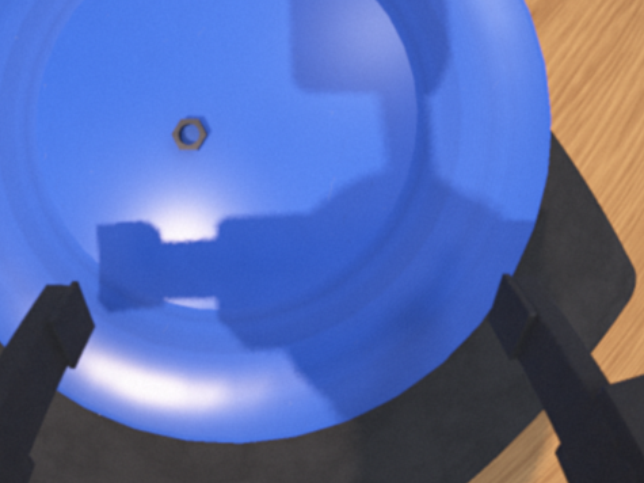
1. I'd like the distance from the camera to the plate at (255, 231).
5.1 inches or so.
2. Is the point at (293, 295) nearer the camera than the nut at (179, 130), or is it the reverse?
The nut at (179, 130) is nearer the lens.
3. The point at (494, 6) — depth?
That's 4.6 inches.
